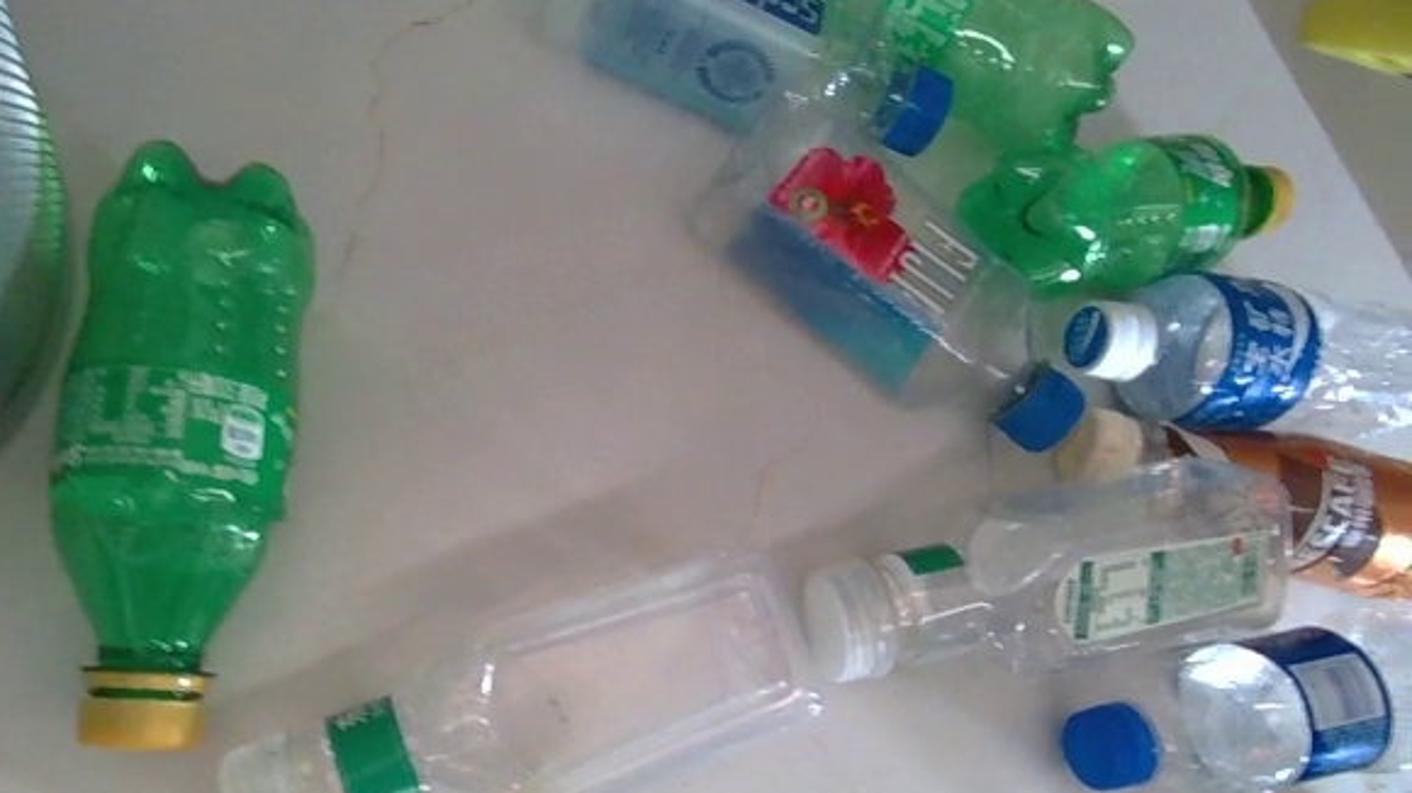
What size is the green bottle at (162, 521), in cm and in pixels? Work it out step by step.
True size ≈ 15.4 cm
Edges: (130, 748), (211, 180)
Size in pixels = √((211 − 130)² + (748 − 180)²) = 574 px
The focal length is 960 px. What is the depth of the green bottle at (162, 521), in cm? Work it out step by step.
Distance = focal length × true size / size in pixels = 960 × 15.4 / 574 = 25.8 cm
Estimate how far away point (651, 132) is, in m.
0.375
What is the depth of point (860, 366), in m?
0.371
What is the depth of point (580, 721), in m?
0.305
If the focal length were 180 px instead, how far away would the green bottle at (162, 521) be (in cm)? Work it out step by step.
Distance = focal length × true size / size in pixels = 180 × 15.4 / 574 = 4.8 cm
